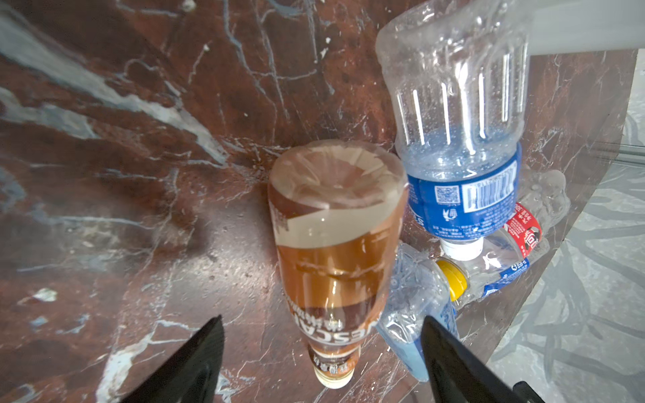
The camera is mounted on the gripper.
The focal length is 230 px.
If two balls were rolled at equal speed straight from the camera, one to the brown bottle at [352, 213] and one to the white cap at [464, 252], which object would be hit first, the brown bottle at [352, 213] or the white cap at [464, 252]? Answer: The brown bottle.
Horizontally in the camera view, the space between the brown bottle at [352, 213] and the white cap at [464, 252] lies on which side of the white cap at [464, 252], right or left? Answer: Left.
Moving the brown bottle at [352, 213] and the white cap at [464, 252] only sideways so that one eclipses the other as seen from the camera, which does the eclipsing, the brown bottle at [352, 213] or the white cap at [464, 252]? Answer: The brown bottle.
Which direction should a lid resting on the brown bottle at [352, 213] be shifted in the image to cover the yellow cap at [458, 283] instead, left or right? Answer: Right.
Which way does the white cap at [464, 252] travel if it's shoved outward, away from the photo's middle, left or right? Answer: Right.
